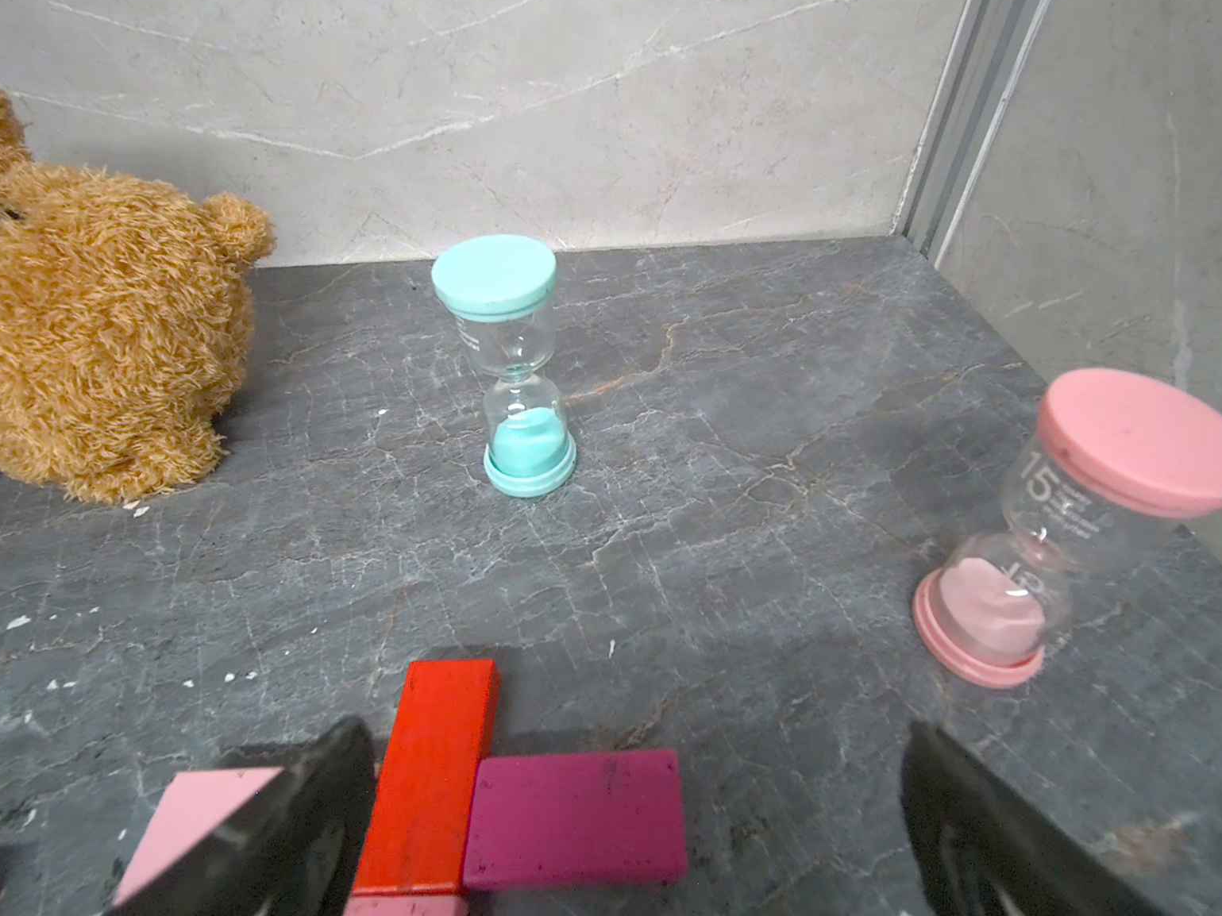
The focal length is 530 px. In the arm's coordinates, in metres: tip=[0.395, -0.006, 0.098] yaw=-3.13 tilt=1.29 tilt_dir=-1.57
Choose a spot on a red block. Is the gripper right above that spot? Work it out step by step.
Red block: pixel (435, 772)
Spot straight below the gripper: (644, 853)
Gap right in the picture ≈ -0.062 m
Gap up in the picture ≈ 0.018 m
Picture right, in the arm's axes = (cos(yaw), sin(yaw)) = (cos(-3.13), sin(-3.13)) = (-1.000, -0.012)
Picture up, in the arm's axes = (-sin(yaw), cos(yaw)) = (0.012, -1.000)
Move = gap right × picture right + gap up × picture up = -0.062 × (-1.000, -0.012) + 0.018 × (0.012, -1.000) = (0.062, -0.017) m
Target = tip + move = (0.395, -0.006) + (0.062, -0.017) = (0.457, -0.023) m
Distance to move = √(0.062² + (-0.017)²) = 0.064 m
Lined up (within 0.02 m)? 0.064 ≥ 0.02, so no
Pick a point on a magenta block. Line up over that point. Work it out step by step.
Magenta block: pixel (575, 817)
Spot straight below the gripper: (644, 853)
Gap right in the picture ≈ -0.020 m
Gap up in the picture ≈ 0.007 m
Picture right, in the arm's axes = (cos(yaw), sin(yaw)) = (cos(-3.13), sin(-3.13)) = (-1.000, -0.012)
Picture up, in the arm's axes = (-sin(yaw), cos(yaw)) = (0.012, -1.000)
Move = gap right × picture right + gap up × picture up = -0.020 × (-1.000, -0.012) + 0.007 × (0.012, -1.000) = (0.020, -0.007) m
Target = tip + move = (0.395, -0.006) + (0.020, -0.007) = (0.415, -0.013) m
Distance to move = √(0.020² + (-0.007)²) = 0.021 m
Lined up to begin with (within 0.02 m)? 0.021 ≥ 0.02, so no
